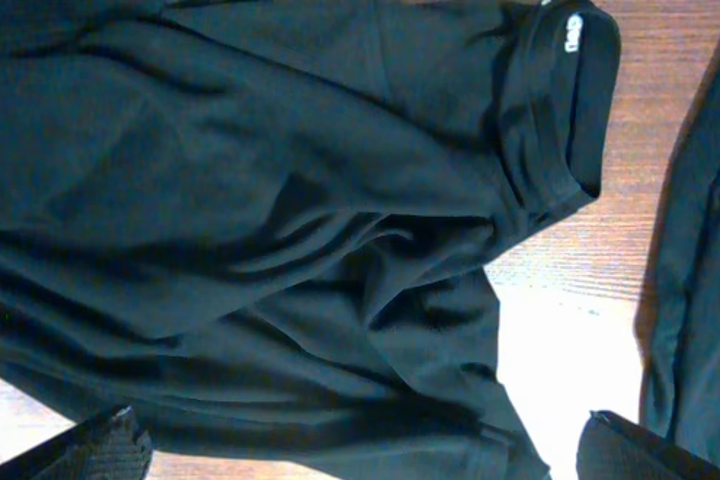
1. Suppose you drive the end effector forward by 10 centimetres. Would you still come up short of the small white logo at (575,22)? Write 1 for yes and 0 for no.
1
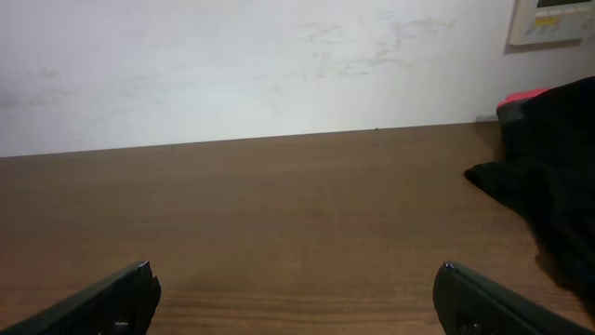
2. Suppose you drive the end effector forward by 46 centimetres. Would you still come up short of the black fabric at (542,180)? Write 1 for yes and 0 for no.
0
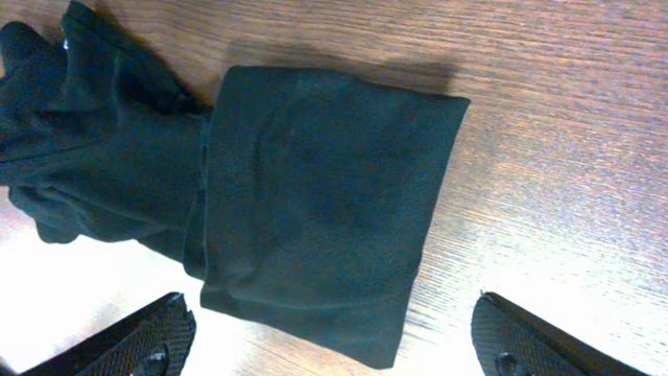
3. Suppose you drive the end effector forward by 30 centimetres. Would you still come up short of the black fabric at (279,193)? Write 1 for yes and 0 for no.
0
